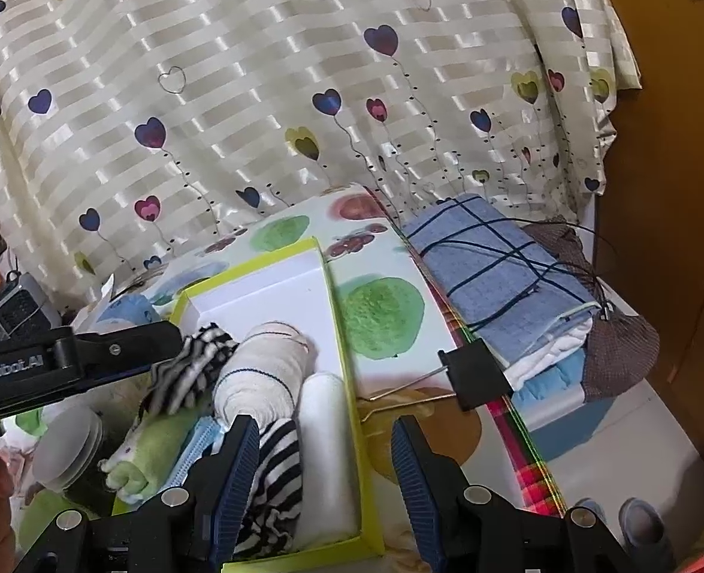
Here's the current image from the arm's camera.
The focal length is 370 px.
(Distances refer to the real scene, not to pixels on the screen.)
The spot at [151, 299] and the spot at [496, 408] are 0.445 meters apart.
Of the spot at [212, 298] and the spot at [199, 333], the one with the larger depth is the spot at [212, 298].
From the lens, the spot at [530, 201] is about 0.729 meters away.
